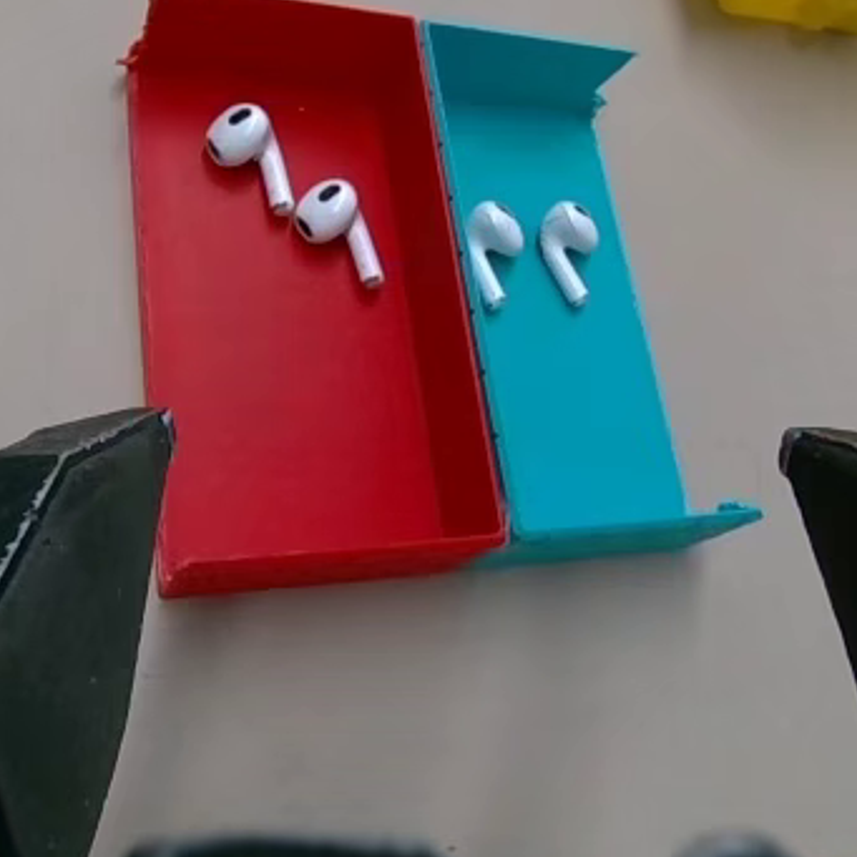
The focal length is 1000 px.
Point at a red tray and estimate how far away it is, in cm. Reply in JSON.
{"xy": [332, 461], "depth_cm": 24.4}
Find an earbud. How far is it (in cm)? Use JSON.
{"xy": [242, 136], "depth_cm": 25.6}
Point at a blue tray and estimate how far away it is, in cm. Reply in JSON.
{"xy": [571, 380], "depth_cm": 28.0}
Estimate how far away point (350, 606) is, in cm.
23.2
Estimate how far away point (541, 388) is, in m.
0.276
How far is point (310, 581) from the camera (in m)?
0.226
